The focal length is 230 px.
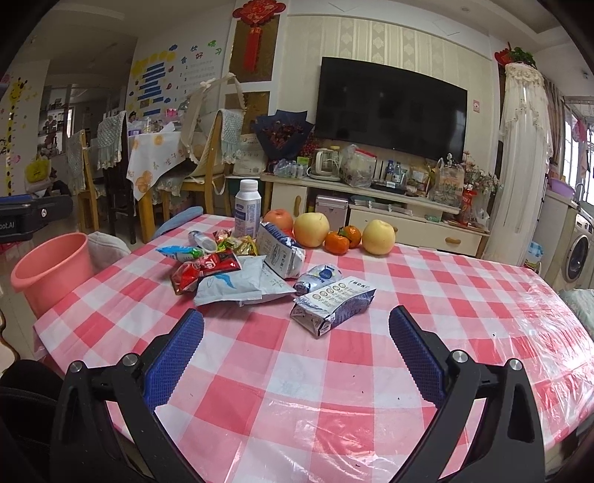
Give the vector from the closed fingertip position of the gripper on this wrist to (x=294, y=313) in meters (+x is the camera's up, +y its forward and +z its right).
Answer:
(-0.053, 0.166, -0.007)

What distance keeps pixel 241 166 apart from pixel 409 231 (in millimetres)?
1336

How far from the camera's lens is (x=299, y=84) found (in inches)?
59.33

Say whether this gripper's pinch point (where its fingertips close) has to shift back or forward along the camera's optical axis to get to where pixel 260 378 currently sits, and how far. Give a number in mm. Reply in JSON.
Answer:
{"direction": "forward", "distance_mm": 77}

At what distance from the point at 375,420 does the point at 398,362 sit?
0.09m

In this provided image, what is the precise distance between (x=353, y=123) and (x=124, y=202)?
1.88 metres

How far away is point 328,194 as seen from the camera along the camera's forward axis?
1549 mm

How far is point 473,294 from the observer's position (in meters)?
0.37

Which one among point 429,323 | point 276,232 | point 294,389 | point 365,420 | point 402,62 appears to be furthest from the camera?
point 402,62

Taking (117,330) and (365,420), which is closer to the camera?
(365,420)

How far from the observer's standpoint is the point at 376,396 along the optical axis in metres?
0.19

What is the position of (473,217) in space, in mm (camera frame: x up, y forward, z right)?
(214, 1345, 1316)

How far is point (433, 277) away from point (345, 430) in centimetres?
38.2

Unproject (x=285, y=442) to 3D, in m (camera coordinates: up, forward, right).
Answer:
(-0.169, 0.142, -0.012)

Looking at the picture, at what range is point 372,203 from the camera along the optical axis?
1513 mm

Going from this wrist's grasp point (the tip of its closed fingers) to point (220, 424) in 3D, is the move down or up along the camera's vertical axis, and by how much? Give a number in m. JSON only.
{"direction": "down", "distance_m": 0.123}

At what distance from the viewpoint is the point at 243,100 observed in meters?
1.53

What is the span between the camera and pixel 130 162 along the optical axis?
3.474 feet

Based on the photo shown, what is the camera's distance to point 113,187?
1254mm

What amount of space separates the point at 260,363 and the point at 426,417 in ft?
0.63

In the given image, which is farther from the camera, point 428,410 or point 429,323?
point 429,323

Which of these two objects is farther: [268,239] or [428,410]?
[268,239]

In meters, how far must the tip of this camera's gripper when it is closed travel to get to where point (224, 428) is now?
0.14

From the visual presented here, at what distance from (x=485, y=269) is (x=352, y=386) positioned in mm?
548

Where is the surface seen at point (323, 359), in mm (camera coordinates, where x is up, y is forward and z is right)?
(-130, 238, 28)

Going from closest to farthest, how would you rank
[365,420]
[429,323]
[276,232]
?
[365,420] < [429,323] < [276,232]

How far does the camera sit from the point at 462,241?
4.607ft
